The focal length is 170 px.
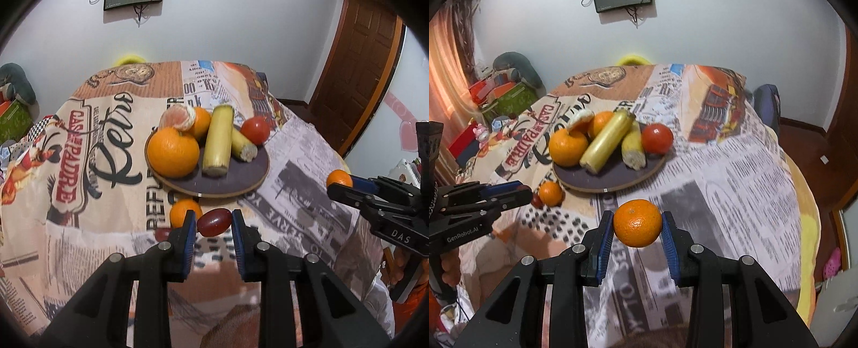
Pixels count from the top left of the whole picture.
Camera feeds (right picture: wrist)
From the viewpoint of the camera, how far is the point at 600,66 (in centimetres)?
116.5

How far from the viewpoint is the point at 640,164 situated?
0.253 meters

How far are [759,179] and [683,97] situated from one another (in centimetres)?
26.2

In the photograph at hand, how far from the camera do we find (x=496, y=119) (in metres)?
0.537

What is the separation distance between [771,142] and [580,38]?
142.8 cm

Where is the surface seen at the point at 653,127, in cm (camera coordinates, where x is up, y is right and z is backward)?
(7.0, 1.5, -24.8)

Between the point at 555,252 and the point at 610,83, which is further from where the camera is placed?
the point at 610,83

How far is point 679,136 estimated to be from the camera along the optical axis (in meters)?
0.308

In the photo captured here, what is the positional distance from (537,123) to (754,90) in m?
1.506

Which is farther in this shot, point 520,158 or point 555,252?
point 520,158

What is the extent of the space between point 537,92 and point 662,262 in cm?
181.8

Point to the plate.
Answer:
(588,183)

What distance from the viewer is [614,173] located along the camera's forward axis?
0.259 metres

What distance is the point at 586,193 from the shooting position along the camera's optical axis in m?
0.240

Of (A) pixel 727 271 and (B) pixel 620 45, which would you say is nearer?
(A) pixel 727 271

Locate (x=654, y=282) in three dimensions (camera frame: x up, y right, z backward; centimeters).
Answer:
(-11.5, 1.2, -15.7)

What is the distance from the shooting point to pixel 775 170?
22.7 cm

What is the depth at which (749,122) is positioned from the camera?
0.323 m
